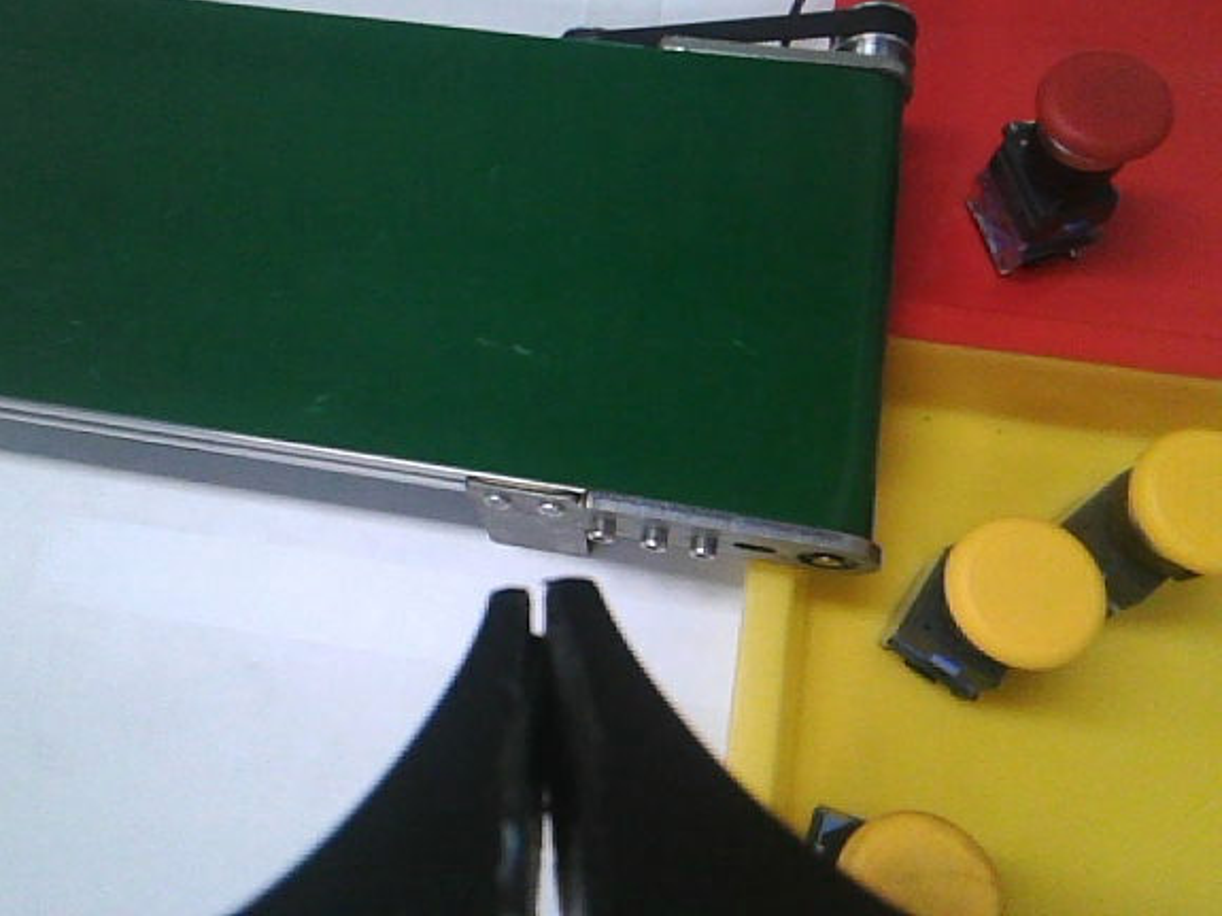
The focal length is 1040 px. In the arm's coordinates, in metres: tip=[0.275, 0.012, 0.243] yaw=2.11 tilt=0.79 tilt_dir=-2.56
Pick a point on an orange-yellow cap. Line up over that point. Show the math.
Orange-yellow cap: at (917, 861)
Where the gripper would land: (602, 797)
Gap right in the image ≈ 0.073 m
Gap up in the image ≈ -0.019 m
Image right, in the arm's axes = (cos(yaw), sin(yaw)) = (cos(2.11), sin(2.11)) = (-0.513, 0.858)
Image up, in the arm's axes = (-sin(yaw), cos(yaw)) = (-0.858, -0.513)
Move = gap right × image right + gap up × image up = 0.073 × (-0.513, 0.858) + (-0.019) × (-0.858, -0.513) = (-0.021, 0.072) m
Target = tip + move = (0.275, 0.012) + (-0.021, 0.072) = (0.254, 0.084) m
Distance to move = √((-0.021)² + 0.072²) = 0.075 m
Already lined up (within 0.02 m)? 0.075 ≥ 0.02, so no
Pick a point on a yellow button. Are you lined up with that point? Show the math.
Yellow button: at (1021, 581)
Where the gripper would land: (602, 797)
Gap right in the image ≈ 0.108 m
Gap up in the image ≈ 0.044 m
Image right, in the arm's axes = (cos(yaw), sin(yaw)) = (cos(2.11), sin(2.11)) = (-0.513, 0.858)
Image up, in the arm's axes = (-sin(yaw), cos(yaw)) = (-0.858, -0.513)
Move = gap right × image right + gap up × image up = 0.108 × (-0.513, 0.858) + 0.044 × (-0.858, -0.513) = (-0.093, 0.070) m
Target = tip + move = (0.275, 0.012) + (-0.093, 0.070) = (0.182, 0.082) m
Distance to move = √((-0.093)² + 0.070²) = 0.116 m
Lined up (within 0.02 m)? 0.116 ≥ 0.02, so no
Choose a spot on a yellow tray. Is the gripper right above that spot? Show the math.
Yellow tray: at (1082, 768)
Where the gripper would land: (602, 797)
Gap right in the image ≈ 0.143 m
Gap up in the image ≈ 0.005 m
Image right, in the arm's axes = (cos(yaw), sin(yaw)) = (cos(2.11), sin(2.11)) = (-0.513, 0.858)
Image up, in the arm's axes = (-sin(yaw), cos(yaw)) = (-0.858, -0.513)
Move = gap right × image right + gap up × image up = 0.143 × (-0.513, 0.858) + 0.005 × (-0.858, -0.513) = (-0.078, 0.120) m
Target = tip + move = (0.275, 0.012) + (-0.078, 0.120) = (0.197, 0.132) m
Distance to move = √((-0.078)² + 0.120²) = 0.143 m
Lined up (within 0.02 m)? 0.143 ≥ 0.02, so no
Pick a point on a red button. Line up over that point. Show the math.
Red button: at (1106, 113)
Where the gripper would land: (602, 797)
Gap right in the image ≈ 0.157 m
Gap up in the image ≈ 0.179 m
Image right, in the arm's axes = (cos(yaw), sin(yaw)) = (cos(2.11), sin(2.11)) = (-0.513, 0.858)
Image up, in the arm's axes = (-sin(yaw), cos(yaw)) = (-0.858, -0.513)
Move = gap right × image right + gap up × image up = 0.157 × (-0.513, 0.858) + 0.179 × (-0.858, -0.513) = (-0.234, 0.043) m
Target = tip + move = (0.275, 0.012) + (-0.234, 0.043) = (0.041, 0.055) m
Distance to move = √((-0.234)² + 0.043²) = 0.238 m
Already lined up (within 0.02 m)? 0.238 ≥ 0.02, so no
